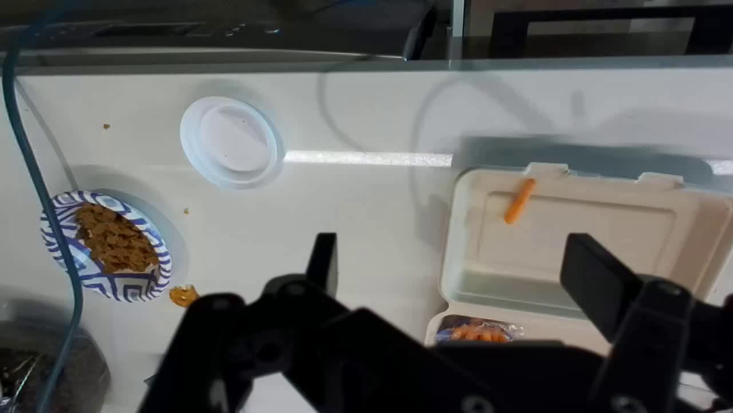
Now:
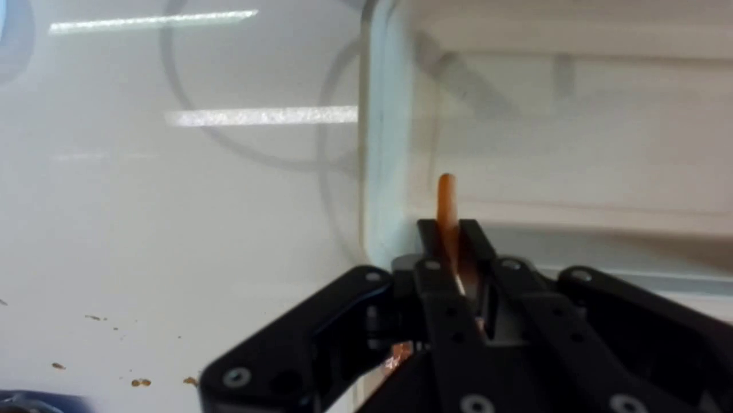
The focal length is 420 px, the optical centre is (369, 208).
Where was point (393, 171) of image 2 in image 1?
[457, 248]
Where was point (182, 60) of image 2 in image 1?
[352, 186]
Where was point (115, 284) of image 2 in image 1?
hidden
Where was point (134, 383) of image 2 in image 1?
hidden
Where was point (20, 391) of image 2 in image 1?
hidden
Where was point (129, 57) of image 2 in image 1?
[325, 183]
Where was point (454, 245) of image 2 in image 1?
on the gripper
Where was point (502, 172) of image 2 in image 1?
[517, 251]
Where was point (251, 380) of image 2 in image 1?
on the gripper
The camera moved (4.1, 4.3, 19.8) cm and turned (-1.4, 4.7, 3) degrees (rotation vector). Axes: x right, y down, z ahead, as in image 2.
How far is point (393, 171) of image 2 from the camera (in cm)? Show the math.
Match in image 1: (457, 248)
Lens distortion: small
Without the rotation = (457, 248) rotated by (1.4, -4.7, -3) degrees = (423, 233)
Shift in y = 233 - 171 = 62 px
Pixels from centre = 233 - 208 = 25 px
Depth = (focal length × move down - pixels from centre × move ahead) / shift = (420 × 4.3 - 25 × 19.8) / 62 = (1806 - 495) / 62 = 1311 / 62 = 21.1 cm
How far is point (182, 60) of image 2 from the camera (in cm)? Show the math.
Match in image 1: (352, 186)
Lens distortion: small
Without the rotation = (352, 186) rotated by (1.4, -4.7, -3) degrees = (316, 177)
Shift in x = 316 - 182 = 134 px
Pixels from centre = 316 - 369 = -53 px
Depth = (focal length × move right - pixels from centre × move ahead) / shift = (420 × 4.1 - (-53) × 19.8) / 134 = (1722 - (-1049.4)) / 134 = 2771.4 / 134 = 20.7 cm
